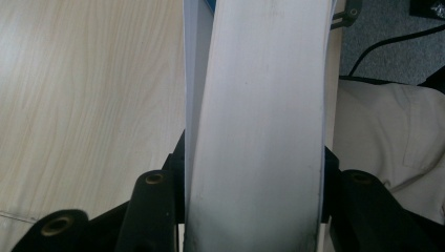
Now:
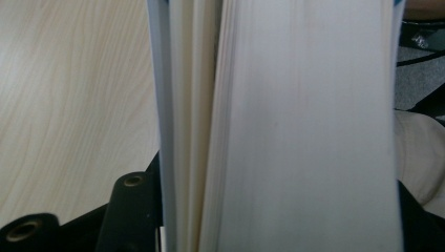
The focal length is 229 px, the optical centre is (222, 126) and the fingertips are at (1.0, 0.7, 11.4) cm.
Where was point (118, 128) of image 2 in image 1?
[134, 108]
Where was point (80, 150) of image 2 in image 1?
[102, 129]
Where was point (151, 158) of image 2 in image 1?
[167, 138]
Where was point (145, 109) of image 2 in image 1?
[159, 89]
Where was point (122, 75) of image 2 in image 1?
[135, 57]
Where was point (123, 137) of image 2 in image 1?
[140, 116]
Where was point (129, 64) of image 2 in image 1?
[142, 47]
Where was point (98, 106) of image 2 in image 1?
[115, 88]
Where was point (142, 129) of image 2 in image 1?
[156, 108]
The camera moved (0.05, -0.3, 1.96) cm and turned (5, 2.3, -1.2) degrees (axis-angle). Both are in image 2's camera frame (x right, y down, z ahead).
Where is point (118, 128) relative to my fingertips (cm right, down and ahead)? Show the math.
In image 1: (134, 108)
Lens distortion: small
Corrected for the turn = (134, 108) rotated by (-5, -2.3, 1.2) degrees = (124, 126)
Disparity in x = 124 - 118 = 6 px, too small to triangulate
Depth by eye ≈ 28.8 cm
Right of the camera ≈ -13.3 cm
Down from the camera ≈ 0.3 cm
From the fingertips = (right, down, depth) - fingertips = (-13.3, 0.3, 28.8) - (1.0, 0.7, 11.4) = (-14.3, -0.4, 17.4) cm
Between the fingers? no
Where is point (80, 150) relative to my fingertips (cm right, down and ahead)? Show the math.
In image 1: (102, 129)
Lens distortion: small
Corrected for the turn = (102, 129) rotated by (-5, -2.3, 1.2) degrees = (89, 147)
Disparity in x = 89 - 80 = 9 px, too small to triangulate
Depth by eye ≈ 27.9 cm
Right of the camera ≈ -17.6 cm
Down from the camera ≈ 3.0 cm
From the fingertips = (right, down, depth) - fingertips = (-17.6, 3.0, 27.9) - (1.0, 0.7, 11.4) = (-18.6, 2.3, 16.5) cm
Between the fingers? no
